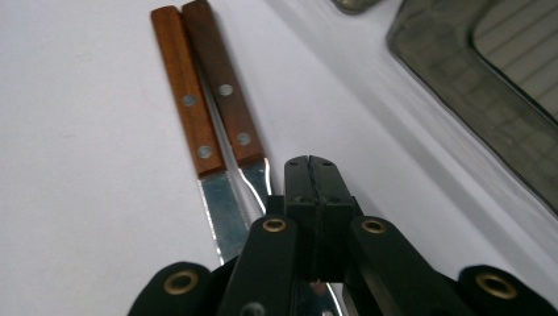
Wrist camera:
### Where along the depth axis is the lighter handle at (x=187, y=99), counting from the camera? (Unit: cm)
13.1 centimeters

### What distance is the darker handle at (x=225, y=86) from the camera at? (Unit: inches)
5.2 inches

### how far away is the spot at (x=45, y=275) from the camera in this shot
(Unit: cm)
11.5 centimeters

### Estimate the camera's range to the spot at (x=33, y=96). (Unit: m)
0.145 meters

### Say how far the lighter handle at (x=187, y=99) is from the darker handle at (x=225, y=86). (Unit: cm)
1.8 centimeters

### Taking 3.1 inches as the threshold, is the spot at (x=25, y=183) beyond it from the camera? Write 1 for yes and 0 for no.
1

